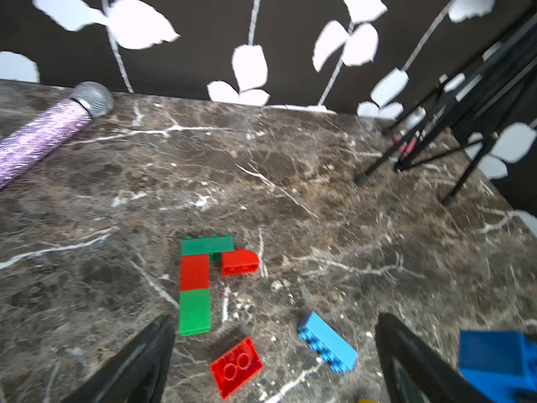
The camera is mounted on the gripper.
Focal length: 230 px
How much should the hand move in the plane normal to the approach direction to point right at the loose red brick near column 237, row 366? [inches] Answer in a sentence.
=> In the gripper's own frame, pointing the fingers straight at the loose red brick near column 237, row 366 calls for a shift of 1.4 in to the left and 6.6 in down.
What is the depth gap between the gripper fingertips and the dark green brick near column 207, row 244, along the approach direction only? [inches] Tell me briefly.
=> About 6.6 in.
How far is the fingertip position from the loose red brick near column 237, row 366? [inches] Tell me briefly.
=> 7.4 in away.
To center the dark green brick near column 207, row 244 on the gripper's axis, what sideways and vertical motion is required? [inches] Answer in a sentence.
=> The gripper should go 3.2 in to the left and 3.6 in down.
